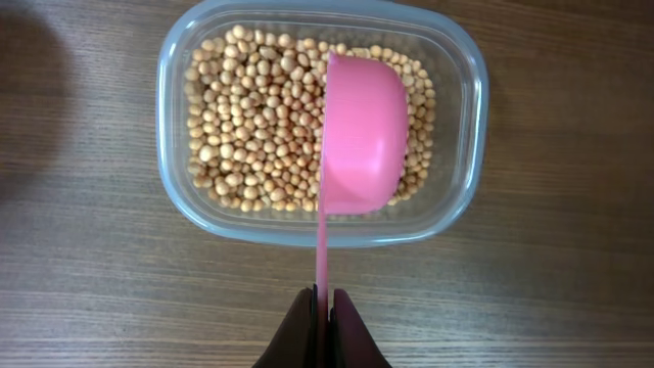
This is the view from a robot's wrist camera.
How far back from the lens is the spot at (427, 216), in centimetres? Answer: roughly 17.8 cm
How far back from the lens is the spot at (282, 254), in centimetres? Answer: roughly 24.2 cm
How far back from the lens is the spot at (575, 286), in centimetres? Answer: roughly 26.9 cm
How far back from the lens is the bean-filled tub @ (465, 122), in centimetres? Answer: roughly 17.2 cm
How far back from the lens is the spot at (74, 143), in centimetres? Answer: roughly 21.8 cm
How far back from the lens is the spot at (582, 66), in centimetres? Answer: roughly 24.4 cm
